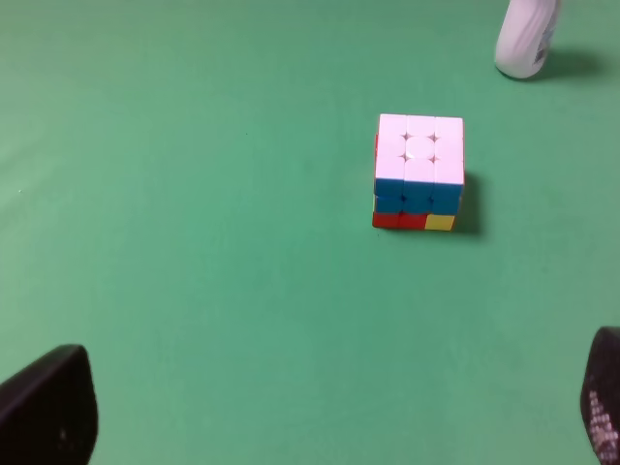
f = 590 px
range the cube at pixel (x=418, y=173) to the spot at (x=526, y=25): 163 millimetres
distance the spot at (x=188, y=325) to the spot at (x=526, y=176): 262 millimetres
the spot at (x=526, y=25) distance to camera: 440 millimetres
